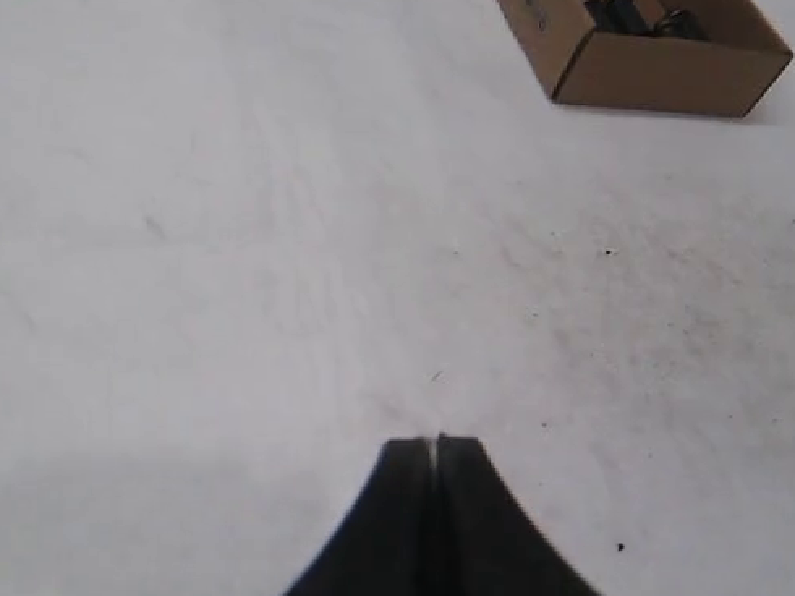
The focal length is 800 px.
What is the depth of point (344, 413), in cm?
27.8
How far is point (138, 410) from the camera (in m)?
0.256
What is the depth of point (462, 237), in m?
0.354
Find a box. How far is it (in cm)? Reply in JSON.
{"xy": [667, 72], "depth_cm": 45.6}
